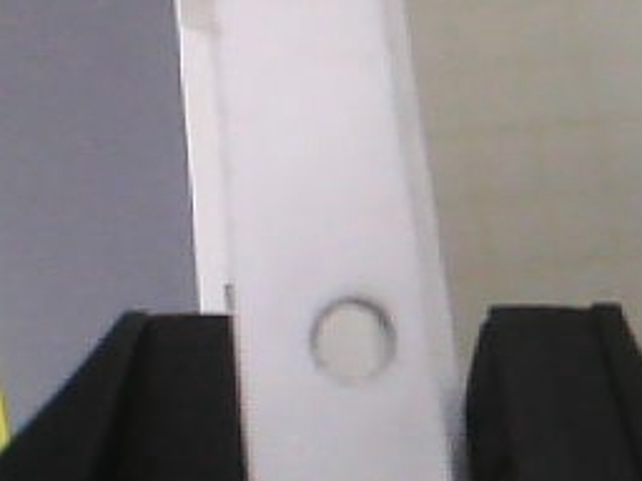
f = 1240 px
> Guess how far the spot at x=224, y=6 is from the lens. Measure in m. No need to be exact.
0.10
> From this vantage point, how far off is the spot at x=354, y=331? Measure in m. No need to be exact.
0.09
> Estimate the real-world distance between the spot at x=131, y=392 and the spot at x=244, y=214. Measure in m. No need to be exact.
0.02
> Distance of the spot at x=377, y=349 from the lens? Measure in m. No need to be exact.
0.09
